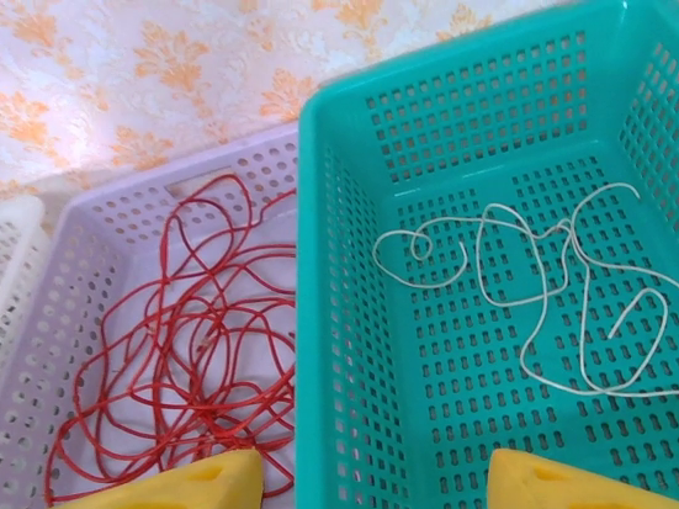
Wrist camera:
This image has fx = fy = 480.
For the slowest grab of the lilac basket at (136, 208), should the gripper parked at the left or right edge of the picture be used?
Answer: Right
Suppose a robot drags the lilac basket at (136, 208) a little to the right. Relative to the image, is that away from the centre or toward the centre?
Answer: Toward the centre
